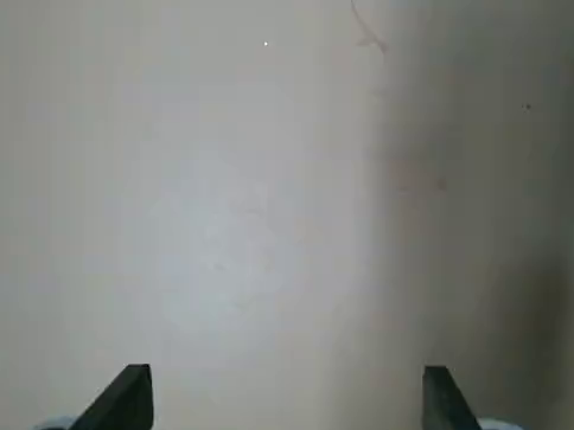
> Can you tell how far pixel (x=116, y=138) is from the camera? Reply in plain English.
23.6 inches.
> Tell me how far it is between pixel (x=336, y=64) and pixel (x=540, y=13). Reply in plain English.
My estimate is 9.9 inches.
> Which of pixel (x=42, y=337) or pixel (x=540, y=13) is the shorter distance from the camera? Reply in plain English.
pixel (x=540, y=13)
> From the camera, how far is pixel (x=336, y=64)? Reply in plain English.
Depth: 22.2 inches.
